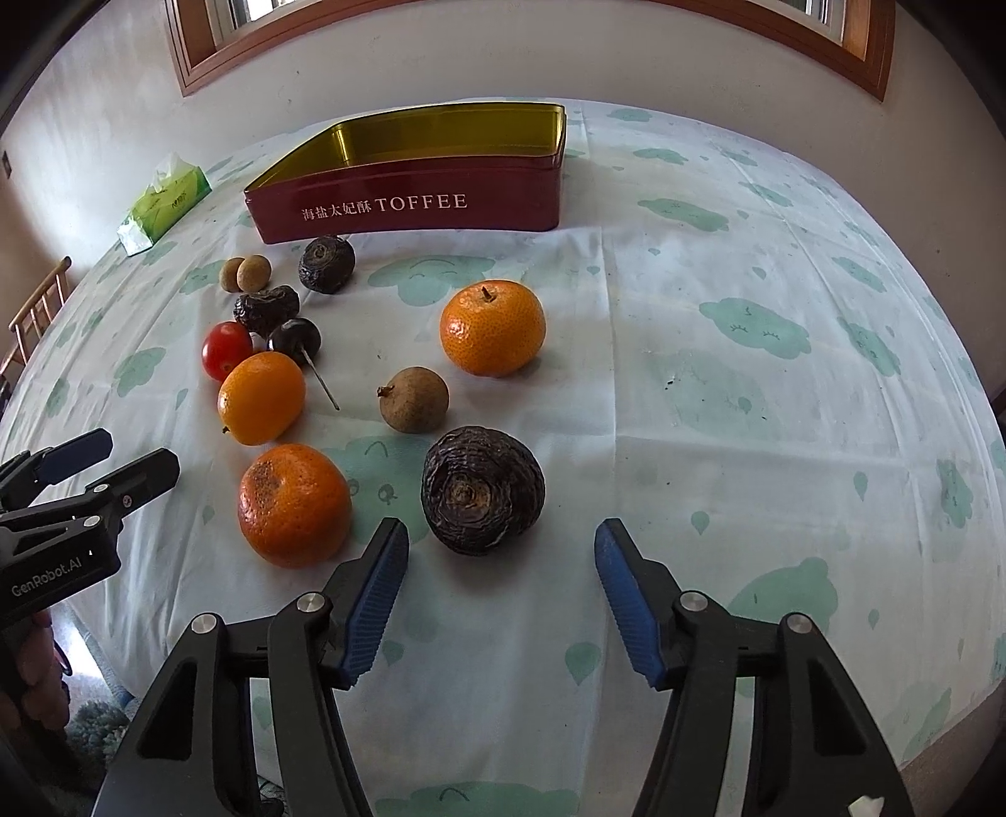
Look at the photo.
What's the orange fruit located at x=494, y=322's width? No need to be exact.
0.04 m
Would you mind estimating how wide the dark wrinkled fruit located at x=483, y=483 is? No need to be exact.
0.04 m
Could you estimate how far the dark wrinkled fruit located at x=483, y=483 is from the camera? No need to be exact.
0.11 m
